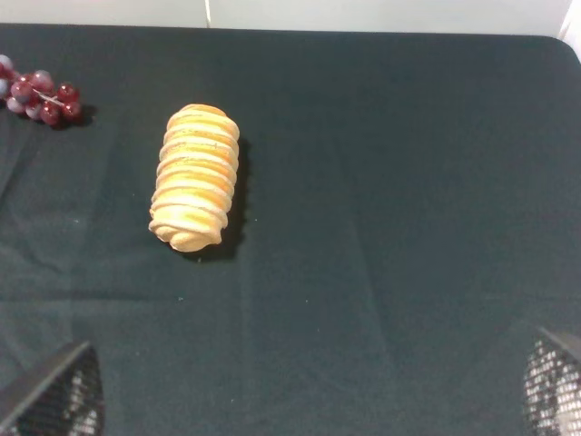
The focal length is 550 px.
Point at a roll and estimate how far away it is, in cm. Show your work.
Location: (195, 177)
Endpoints: (156, 171), (235, 185)
Span in the image = √((235 - 156)² + (185 - 171)²) = 80 px
Physical span ≈ 6.5 cm
Distance = focal length × physical span / span in the image = 550 × 6.5 / 80 = 44.7 cm
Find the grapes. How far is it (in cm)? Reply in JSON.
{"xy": [41, 95], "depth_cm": 49.9}
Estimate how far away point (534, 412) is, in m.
0.111
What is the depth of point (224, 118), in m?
0.476
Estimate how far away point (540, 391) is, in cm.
10.9
